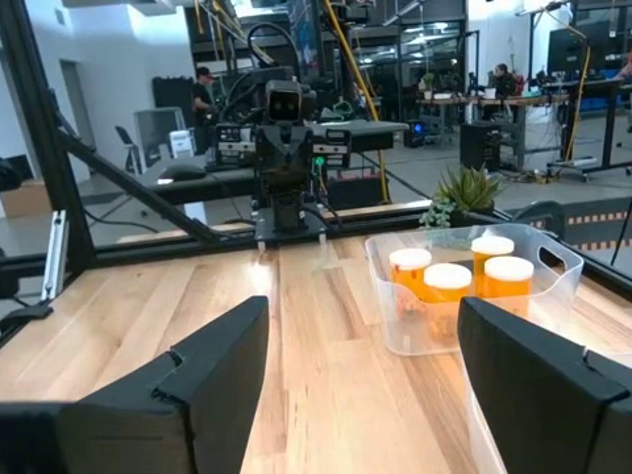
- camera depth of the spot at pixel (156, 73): 179 inches.
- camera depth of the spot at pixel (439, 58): 185 inches.
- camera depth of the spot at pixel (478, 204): 26 inches.
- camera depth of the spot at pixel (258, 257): 28 inches.
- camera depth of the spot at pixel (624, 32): 164 inches.
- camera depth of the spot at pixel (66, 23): 173 inches.
